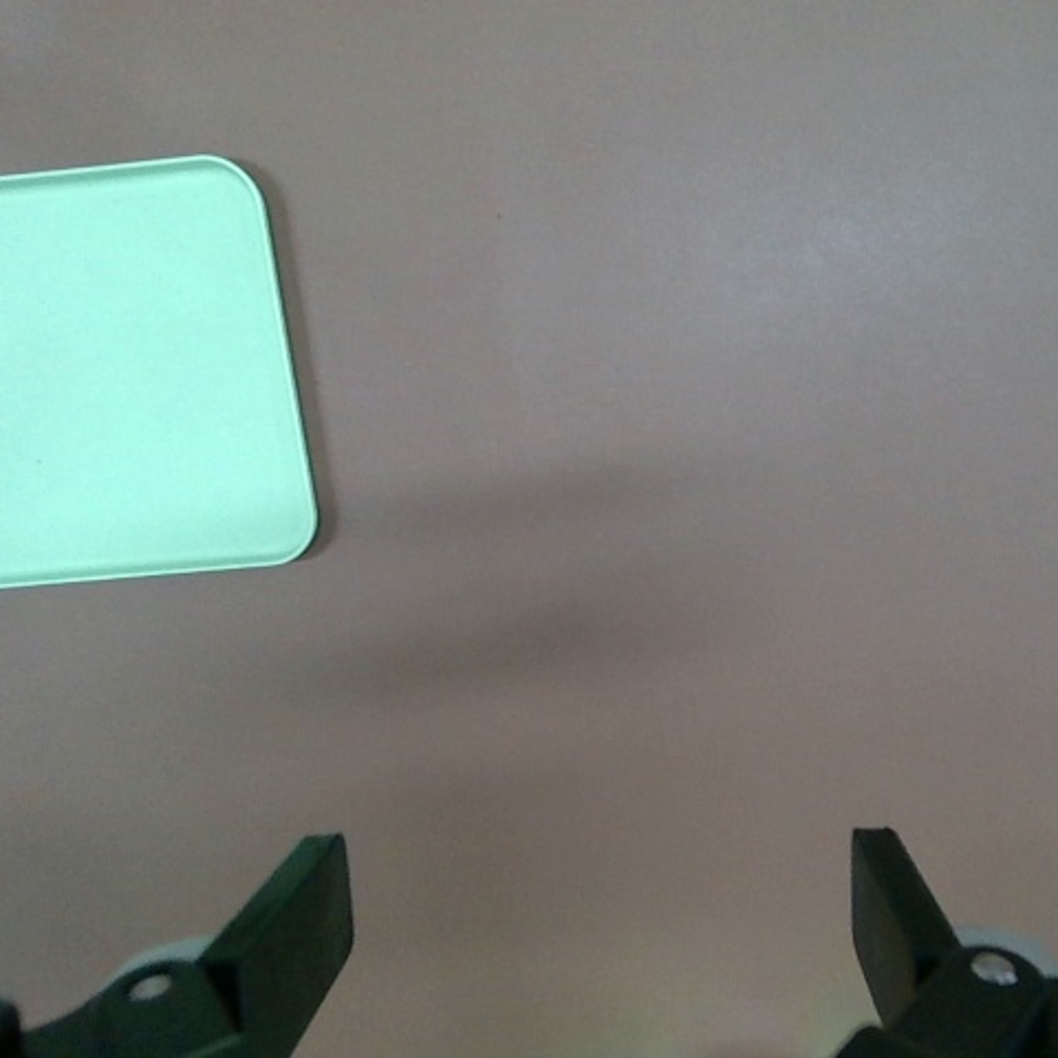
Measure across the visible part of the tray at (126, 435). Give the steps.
Real size ~ 26.6 cm
Edges: (101, 169), (134, 573)
Size in pixels = sqrt((134 - 101)**2 + (573 - 169)**2) = 405 px
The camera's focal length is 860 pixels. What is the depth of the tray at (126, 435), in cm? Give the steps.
Depth = focal length * real size / size in pixels = 860 * 26.6 / 405 = 56.5 cm
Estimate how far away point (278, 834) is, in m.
0.633
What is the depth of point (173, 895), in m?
0.648
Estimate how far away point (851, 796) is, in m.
0.612
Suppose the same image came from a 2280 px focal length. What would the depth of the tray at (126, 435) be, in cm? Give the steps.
Depth = focal length * real size / size in pixels = 2280 * 26.6 / 405 = 149.7 cm
